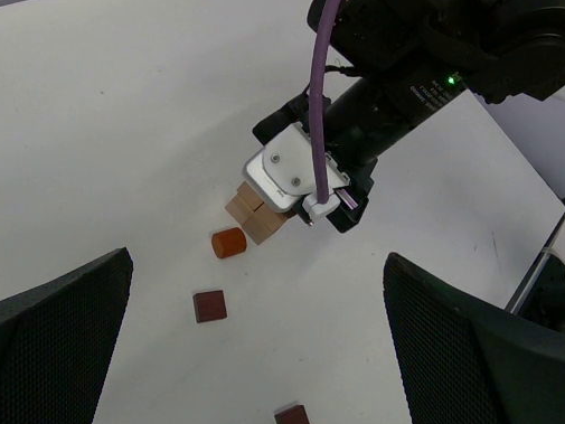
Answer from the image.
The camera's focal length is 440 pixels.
The surface at (11, 273) and the surface at (325, 254) are 13.5 inches apart.
The surface at (79, 406) and the surface at (180, 291) are 14.0 inches apart.
The surface at (375, 227) and the surface at (382, 135) are 11.6 inches apart.
The camera's distance to the surface at (375, 227) is greater than its distance to the surface at (180, 291) by 5.8 inches.
The depth of the surface at (325, 254) is 21.9 inches.
The surface at (11, 273) appears at a camera distance of 15.6 inches.
From the look of it, the surface at (79, 406) is 4.4 inches from the camera.
